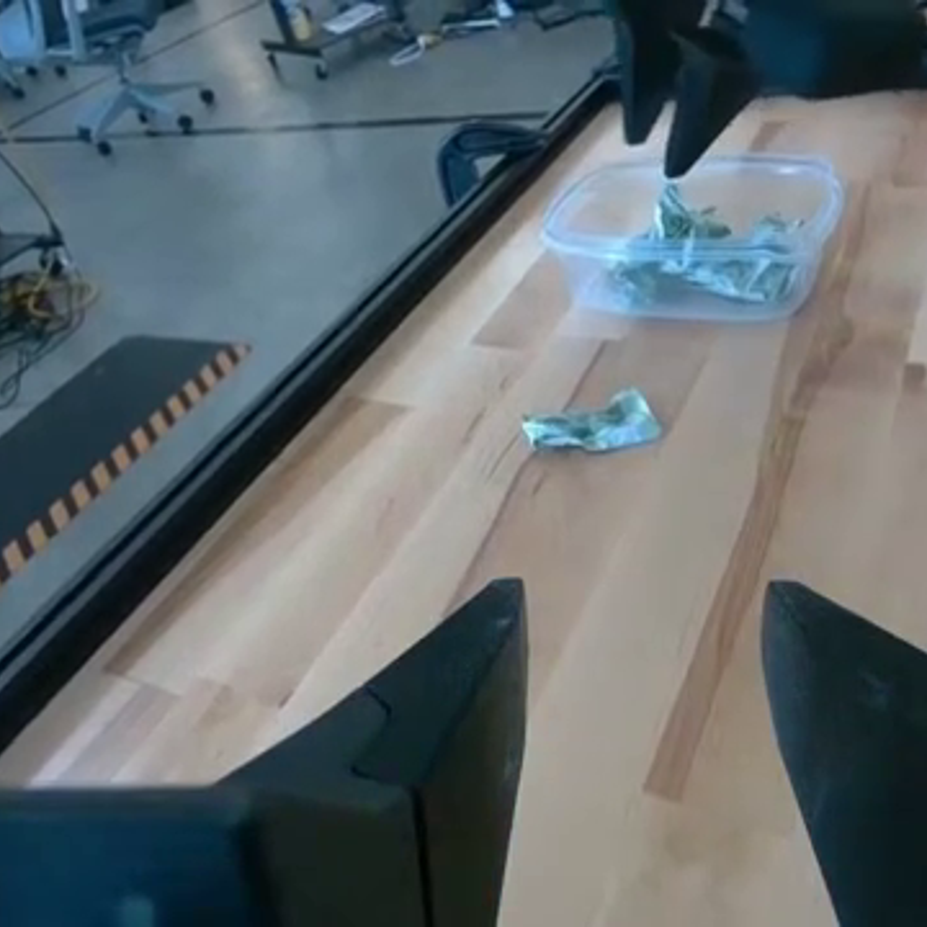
Input: how far the squarish container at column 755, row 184 from gripper fingers
In cm, please. Leave out the unit.
Output: 40
